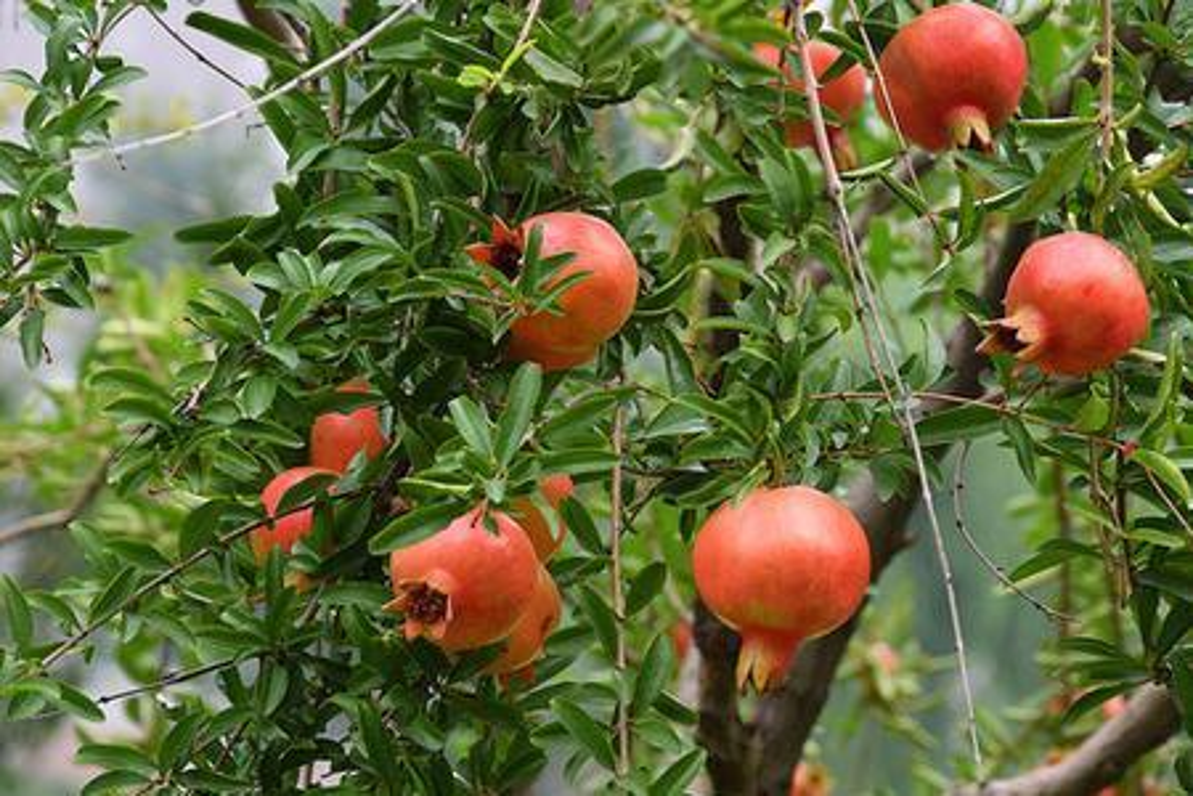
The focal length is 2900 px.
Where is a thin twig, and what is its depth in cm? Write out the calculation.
Location: (619, 587)
Opposite edges: (619, 404), (624, 778)
Size in the image = sqrt((624 - 619)^2 + (778 - 404)^2) = 374 px
Actual size ≈ 17.6 cm
Distance = focal length * actual size / size in the image = 2900 * 17.6 / 374 = 136.5 cm
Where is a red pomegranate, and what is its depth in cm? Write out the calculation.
Location: (780, 574)
Opposite edges: (738, 683), (812, 489)
Size in the image = sqrt((812 - 738)^2 + (683 - 489)^2) = 208 px
Actual size ≈ 8.7 cm
Distance = focal length * actual size / size in the image = 2900 * 8.7 / 208 = 121.3 cm
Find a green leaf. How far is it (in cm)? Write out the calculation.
Location: (239, 35)
Opposite edges: (186, 17), (292, 59)
Size in the image = sqrt((292 - 186)^2 + (59 - 17)^2) = 114 px
Actual size ≈ 5.5 cm
Distance = focal length * actual size / size in the image = 2900 * 5.5 / 114 = 139.9 cm
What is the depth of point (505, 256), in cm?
128.0
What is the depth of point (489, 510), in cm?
121.4
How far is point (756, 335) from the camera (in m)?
1.323
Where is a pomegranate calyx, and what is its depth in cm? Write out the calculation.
Location: (425, 606)
Opposite edges: (406, 638), (444, 574)
Size in the image = sqrt((444 - 406)^2 + (638 - 574)^2) = 74 px
Actual size ≈ 3.1 cm
Distance = focal length * actual size / size in the image = 2900 * 3.1 / 74 = 121.5 cm
